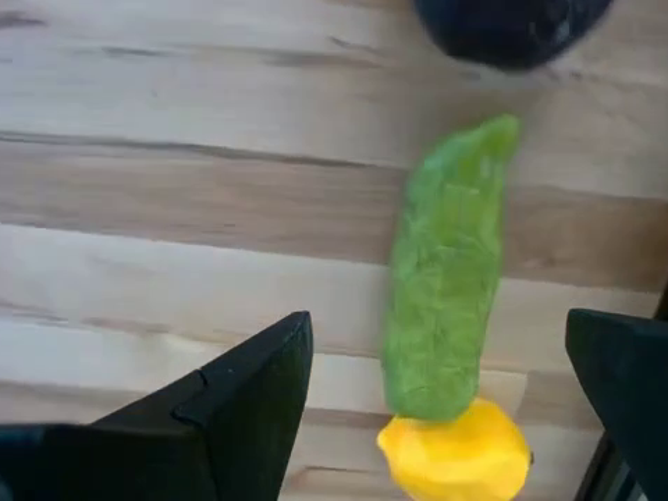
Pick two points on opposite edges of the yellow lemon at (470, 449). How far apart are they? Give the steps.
Real size ~ 6.8 cm
Endpoints: (380, 449), (526, 449)
Apparent size = 526 - 380 = 146 px
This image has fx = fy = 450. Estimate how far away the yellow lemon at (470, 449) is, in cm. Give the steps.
Distance = focal length * real size / apparent size = 450 * 6.8 / 146 = 21.0 cm
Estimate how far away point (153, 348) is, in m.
0.22
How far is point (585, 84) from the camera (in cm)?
16.7
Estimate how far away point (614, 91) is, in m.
0.17
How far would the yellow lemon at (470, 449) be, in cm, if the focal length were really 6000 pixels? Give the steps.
Distance = focal length * real size / apparent size = 6000 * 6.8 / 146 = 279.5 cm
